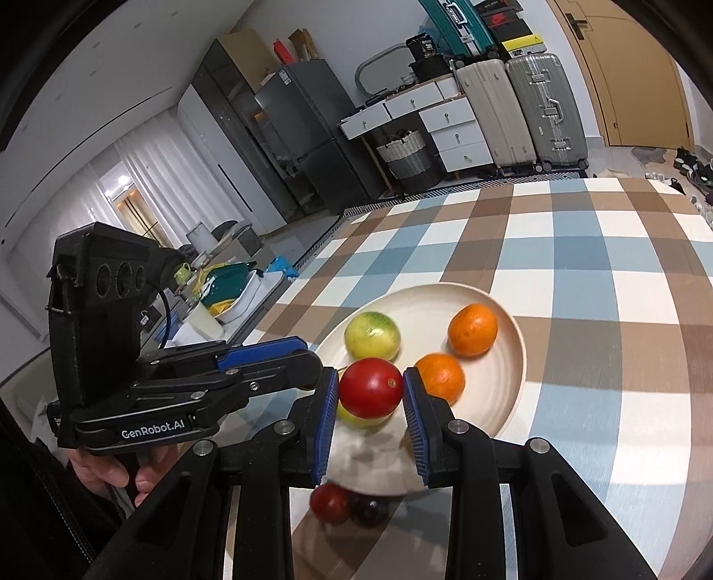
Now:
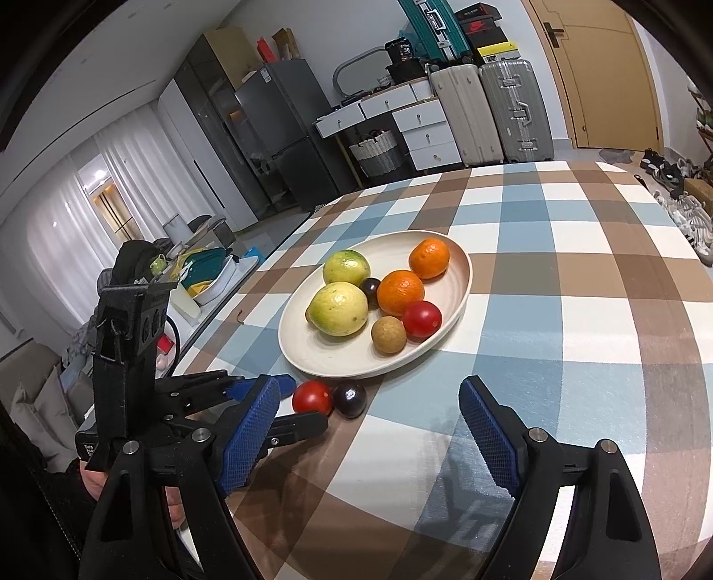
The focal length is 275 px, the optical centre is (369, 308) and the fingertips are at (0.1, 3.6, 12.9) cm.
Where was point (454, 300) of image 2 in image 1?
[501, 388]
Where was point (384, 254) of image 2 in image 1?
[420, 307]
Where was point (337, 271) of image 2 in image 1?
[361, 344]
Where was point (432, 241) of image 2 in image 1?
[477, 309]
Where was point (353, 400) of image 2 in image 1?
[374, 511]
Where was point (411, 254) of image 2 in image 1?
[452, 325]
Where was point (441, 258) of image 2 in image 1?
[488, 335]
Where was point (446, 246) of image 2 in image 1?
[493, 316]
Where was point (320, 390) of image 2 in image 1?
[340, 497]
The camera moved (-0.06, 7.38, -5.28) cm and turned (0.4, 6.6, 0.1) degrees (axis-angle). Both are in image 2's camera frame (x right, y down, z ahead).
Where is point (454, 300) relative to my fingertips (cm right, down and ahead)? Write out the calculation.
Match in image 1: (501, 388)
Lens distortion: too large to triangulate
Depth ≈ 25.1 cm
Right of the camera ≈ 8.1 cm
Down from the camera ≈ -0.8 cm
From the fingertips = (right, down, depth) - fingertips = (8.1, -0.8, 25.1) - (0.1, 3.6, 12.9) = (8.0, -4.4, 12.2) cm
Is that point where the fingertips would close? no
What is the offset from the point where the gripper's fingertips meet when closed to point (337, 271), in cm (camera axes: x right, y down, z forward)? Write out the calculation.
Match in image 1: (361, 344)
Lens distortion: small
With the camera's turn undone = (361, 344) rotated by (-0.4, -6.6, -0.1) degrees = (329, 346)
Shift in y = 346 - 271 = 75 px
Pixels from centre = 346 - 308 = 38 px
Depth = (focal length · move down - pixels from centre · move ahead) / shift = (275 · 7.38 - 38 · (-5.28)) / 75 = (2029.5 - (-200.64)) / 75 = 2230.14 / 75 = 29.7 cm
Right of the camera = (x - centre x) · depth / focal length = (337 - 369) · 29.7 / 275 = -3.5 cm
Down from the camera = (y - centre y) · depth / focal length = (271 - 308) · 29.7 / 275 = -4.0 cm
From the fingertips = (right, down, depth) - fingertips = (-3.5, -4.0, 29.7) - (0.1, 3.6, 12.9) = (-3.6, -7.6, 16.8) cm
Is that point where the fingertips would close? no
